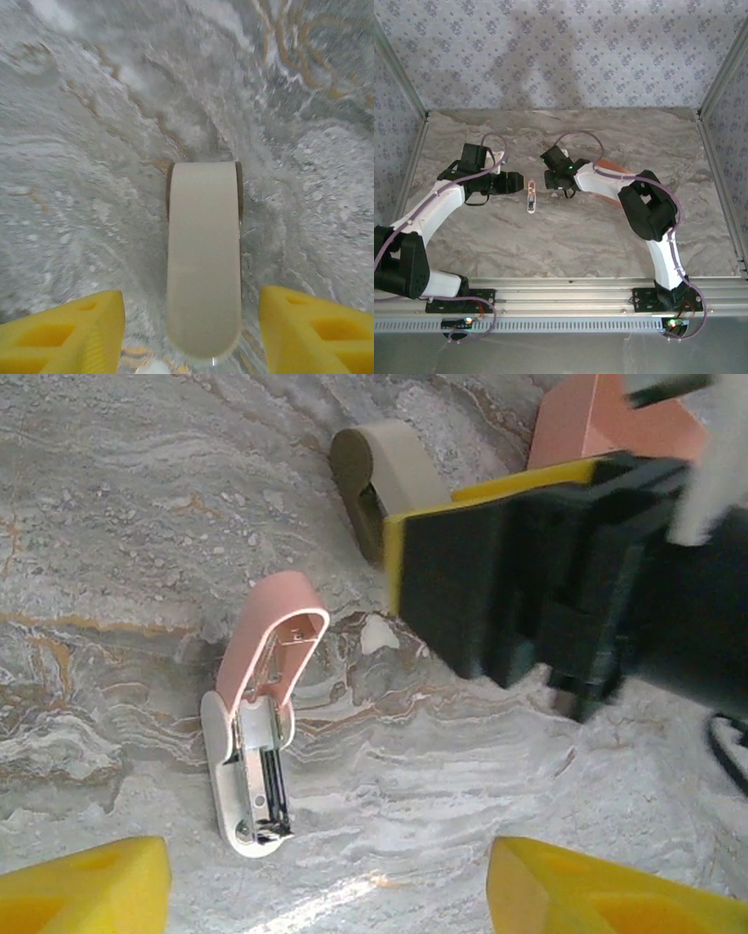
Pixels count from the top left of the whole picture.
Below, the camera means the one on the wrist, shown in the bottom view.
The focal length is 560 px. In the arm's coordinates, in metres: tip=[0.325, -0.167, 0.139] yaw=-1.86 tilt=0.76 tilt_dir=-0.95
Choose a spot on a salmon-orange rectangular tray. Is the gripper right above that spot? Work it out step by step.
Salmon-orange rectangular tray: at (579, 410)
Going straight down, the gripper lands at: (155, 794)
Offset right in the picture ≈ 0.201 m
Offset up in the picture ≈ 0.190 m
Picture right, in the arm's axes = (cos(yaw), sin(yaw)) = (cos(-1.86), sin(-1.86)) = (-0.285, -0.958)
Picture up, in the arm's axes = (-sin(yaw), cos(yaw)) = (0.958, -0.285)
Move = offset right × picture right + offset up × picture up = 0.201 × (-0.285, -0.958) + 0.190 × (0.958, -0.285) = (0.125, -0.247) m
New position = tip + move = (0.325, -0.167) + (0.125, -0.247) = (0.450, -0.414) m
Distance to move = √(0.125² + (-0.247)²) = 0.277 m
Lined up (within 0.02 m)? 0.277 ≥ 0.02, so no
